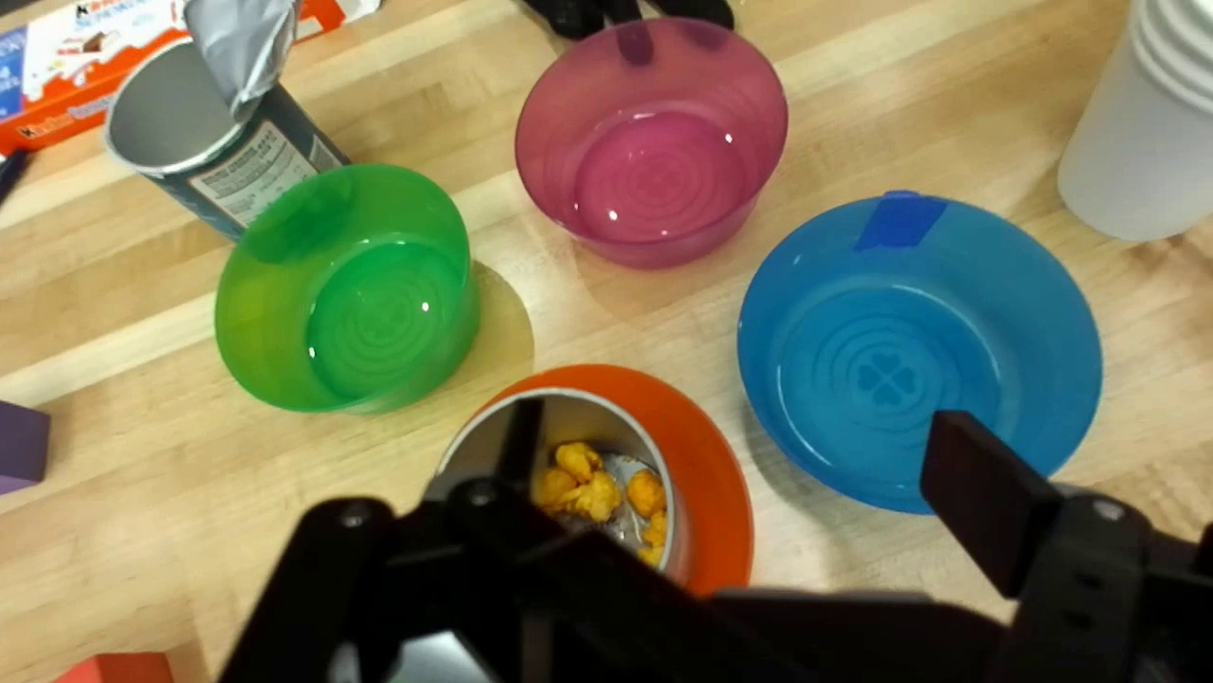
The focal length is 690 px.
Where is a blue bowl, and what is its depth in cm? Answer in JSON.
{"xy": [882, 360], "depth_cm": 28.9}
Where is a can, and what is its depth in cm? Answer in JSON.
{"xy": [560, 416], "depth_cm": 24.7}
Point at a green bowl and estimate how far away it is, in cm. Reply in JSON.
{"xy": [379, 312], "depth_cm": 34.8}
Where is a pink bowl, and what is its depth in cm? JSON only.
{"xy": [655, 152], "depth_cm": 35.4}
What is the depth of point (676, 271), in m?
0.329
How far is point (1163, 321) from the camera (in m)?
0.287
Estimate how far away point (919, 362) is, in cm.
28.6
